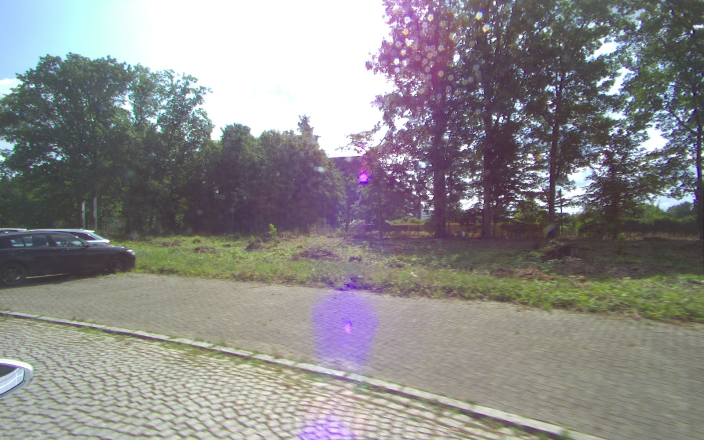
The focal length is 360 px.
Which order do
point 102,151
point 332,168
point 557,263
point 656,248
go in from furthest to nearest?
point 332,168
point 102,151
point 656,248
point 557,263

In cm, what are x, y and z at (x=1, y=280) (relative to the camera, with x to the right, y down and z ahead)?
(-1026, 151, 1053)

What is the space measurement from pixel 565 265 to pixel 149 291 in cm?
1367

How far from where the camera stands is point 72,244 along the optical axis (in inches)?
465

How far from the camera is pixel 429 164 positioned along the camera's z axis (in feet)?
140

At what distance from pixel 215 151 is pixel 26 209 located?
25.0 metres

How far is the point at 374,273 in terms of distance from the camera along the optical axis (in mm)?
9652

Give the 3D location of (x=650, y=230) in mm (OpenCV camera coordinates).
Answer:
(31272, 366, 37820)

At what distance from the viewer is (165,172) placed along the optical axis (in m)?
51.3

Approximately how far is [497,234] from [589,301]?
3514 centimetres

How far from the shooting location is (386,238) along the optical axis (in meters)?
36.6

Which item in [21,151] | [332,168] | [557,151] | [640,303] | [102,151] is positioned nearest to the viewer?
[640,303]

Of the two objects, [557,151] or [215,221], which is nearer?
[557,151]

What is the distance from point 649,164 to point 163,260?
4268 centimetres

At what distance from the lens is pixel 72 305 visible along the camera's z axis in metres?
7.47

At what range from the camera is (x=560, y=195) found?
34.3 meters

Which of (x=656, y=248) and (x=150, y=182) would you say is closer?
(x=656, y=248)

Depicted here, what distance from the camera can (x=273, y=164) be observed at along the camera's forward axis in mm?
51360

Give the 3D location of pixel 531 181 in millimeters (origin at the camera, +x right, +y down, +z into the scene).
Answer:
(16171, -3925, 32457)

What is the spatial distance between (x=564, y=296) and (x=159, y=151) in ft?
181

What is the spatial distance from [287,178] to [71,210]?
36.4 m

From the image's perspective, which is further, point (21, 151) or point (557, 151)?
point (21, 151)

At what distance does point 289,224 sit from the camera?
5371cm
